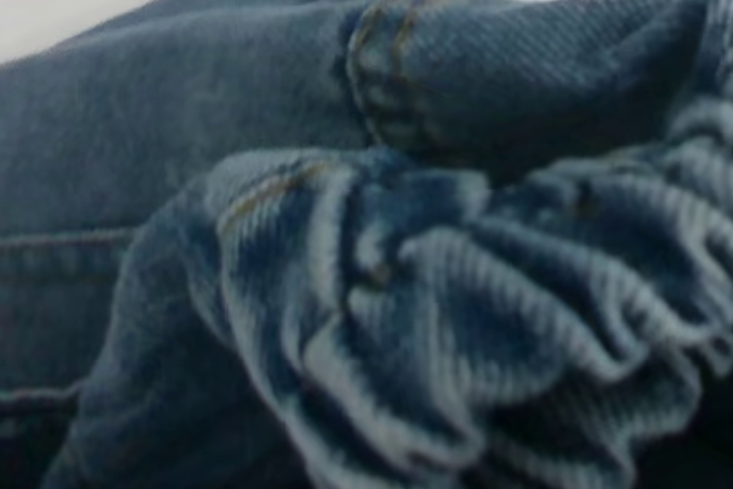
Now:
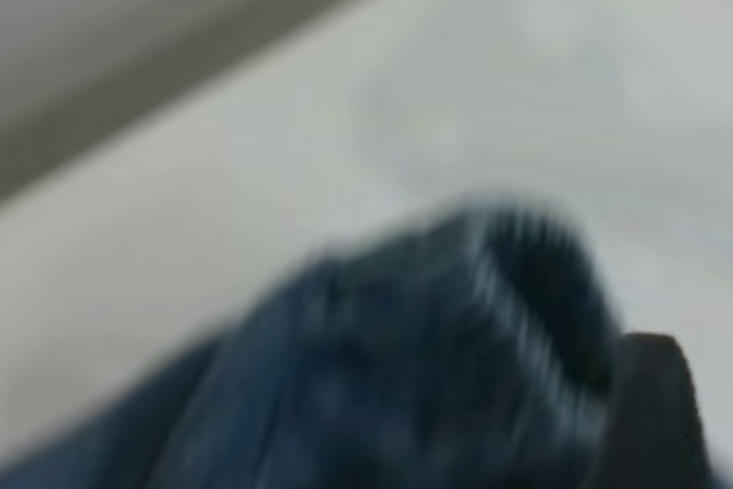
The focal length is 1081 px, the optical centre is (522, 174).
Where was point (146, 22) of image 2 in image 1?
out of view
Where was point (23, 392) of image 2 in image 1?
out of view
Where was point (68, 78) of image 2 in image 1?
out of view
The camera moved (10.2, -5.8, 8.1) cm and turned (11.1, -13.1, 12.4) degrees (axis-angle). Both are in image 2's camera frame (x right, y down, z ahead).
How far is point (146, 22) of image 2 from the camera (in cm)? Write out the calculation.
Match in image 1: out of view, so can't triangulate
Estimated depth ≈ 49.8 cm
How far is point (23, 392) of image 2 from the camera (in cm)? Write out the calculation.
Match in image 1: out of view, so can't triangulate
Estimated depth ≈ 31.2 cm
